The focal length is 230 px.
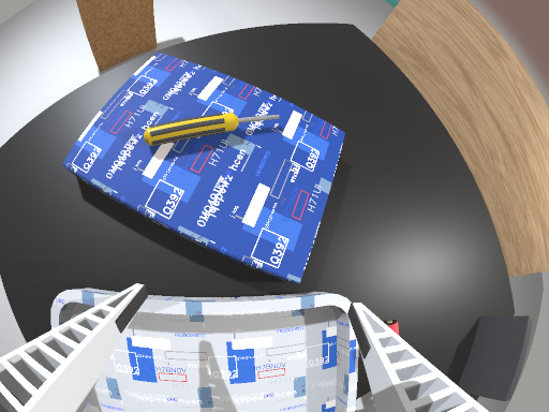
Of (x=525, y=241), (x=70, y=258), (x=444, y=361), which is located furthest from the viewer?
(x=525, y=241)

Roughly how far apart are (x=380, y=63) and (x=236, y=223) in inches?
13.33

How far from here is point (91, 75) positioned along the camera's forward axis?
0.82 metres

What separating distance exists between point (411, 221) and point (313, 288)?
0.426 feet

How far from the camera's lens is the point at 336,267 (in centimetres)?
16.8

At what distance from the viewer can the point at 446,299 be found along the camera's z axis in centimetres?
19.4

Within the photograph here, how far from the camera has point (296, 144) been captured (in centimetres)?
16.1

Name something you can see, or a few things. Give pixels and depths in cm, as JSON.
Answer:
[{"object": "book", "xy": [219, 176], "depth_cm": 13.8}, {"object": "tray", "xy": [226, 354], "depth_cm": 12.7}, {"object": "screwdriver", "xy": [196, 127], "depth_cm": 13.0}]

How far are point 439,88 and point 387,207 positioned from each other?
39.1cm

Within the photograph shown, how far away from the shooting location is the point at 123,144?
0.413 feet

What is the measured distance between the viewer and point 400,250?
191 millimetres

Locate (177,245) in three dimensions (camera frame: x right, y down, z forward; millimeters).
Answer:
(-66, 27, 142)

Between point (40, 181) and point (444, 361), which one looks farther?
point (444, 361)

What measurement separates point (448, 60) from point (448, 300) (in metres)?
0.45

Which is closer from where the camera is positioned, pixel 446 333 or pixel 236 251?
pixel 236 251

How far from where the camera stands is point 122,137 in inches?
4.98

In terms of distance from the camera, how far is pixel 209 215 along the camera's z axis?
130 millimetres

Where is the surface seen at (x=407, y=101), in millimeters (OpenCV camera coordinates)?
(199, -156, 271)
